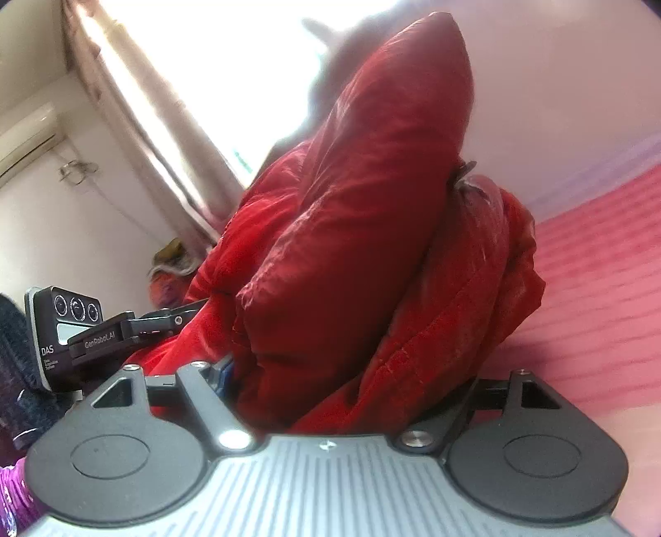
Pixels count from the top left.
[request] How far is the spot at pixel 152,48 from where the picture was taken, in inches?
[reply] 28.7
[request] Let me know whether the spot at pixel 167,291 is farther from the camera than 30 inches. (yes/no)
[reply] Yes.
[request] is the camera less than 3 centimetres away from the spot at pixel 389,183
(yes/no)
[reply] No.
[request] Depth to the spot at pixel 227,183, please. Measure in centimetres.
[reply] 94.3
